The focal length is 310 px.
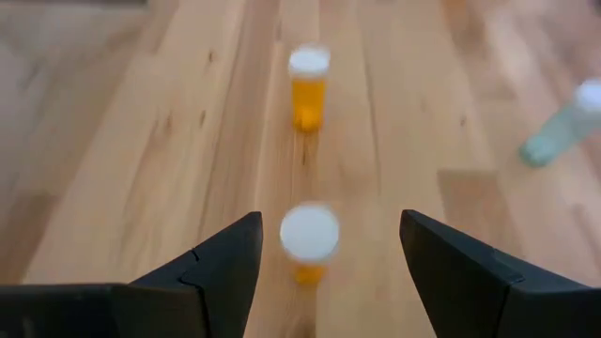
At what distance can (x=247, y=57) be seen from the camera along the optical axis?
11.39 inches

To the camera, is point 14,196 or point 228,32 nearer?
point 14,196

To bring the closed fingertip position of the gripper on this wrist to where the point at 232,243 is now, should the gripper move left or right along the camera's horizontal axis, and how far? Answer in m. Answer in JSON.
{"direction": "left", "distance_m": 0.028}

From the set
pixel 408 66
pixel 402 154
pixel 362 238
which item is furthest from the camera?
pixel 408 66

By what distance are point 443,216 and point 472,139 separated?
0.078 m

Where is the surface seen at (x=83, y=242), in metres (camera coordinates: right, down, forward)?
(-0.140, 0.045, 0.192)

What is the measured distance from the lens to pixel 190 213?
204 mm

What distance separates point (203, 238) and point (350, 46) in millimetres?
228

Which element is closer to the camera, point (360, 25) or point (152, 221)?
point (152, 221)

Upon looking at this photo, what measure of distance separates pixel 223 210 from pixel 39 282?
11.3 centimetres

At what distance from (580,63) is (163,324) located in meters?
0.406

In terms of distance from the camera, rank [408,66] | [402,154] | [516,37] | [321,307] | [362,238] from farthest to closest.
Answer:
[516,37], [408,66], [402,154], [362,238], [321,307]

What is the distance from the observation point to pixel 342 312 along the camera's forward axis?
6.83 inches

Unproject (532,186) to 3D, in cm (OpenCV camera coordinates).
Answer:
(16.8, 1.1, 22.0)

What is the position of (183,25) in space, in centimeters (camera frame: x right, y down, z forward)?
(-12.5, -15.2, 31.4)

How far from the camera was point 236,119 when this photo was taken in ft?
0.813

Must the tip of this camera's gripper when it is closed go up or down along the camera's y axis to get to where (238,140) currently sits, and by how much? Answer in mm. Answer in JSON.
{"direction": "up", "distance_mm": 44}

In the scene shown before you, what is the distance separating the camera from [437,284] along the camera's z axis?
82mm

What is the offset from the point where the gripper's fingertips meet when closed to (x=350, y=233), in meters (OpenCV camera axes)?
(0.021, 0.021, 0.089)

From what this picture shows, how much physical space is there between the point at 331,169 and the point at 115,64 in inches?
8.94

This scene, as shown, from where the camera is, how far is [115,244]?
7.53 inches

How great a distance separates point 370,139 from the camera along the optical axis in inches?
9.44

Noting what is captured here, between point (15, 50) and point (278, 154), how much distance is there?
0.928 feet

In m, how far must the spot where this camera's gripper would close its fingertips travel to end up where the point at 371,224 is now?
0.100

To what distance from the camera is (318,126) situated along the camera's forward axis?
0.244 metres

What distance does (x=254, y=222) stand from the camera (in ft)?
0.313

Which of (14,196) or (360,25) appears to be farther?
(360,25)
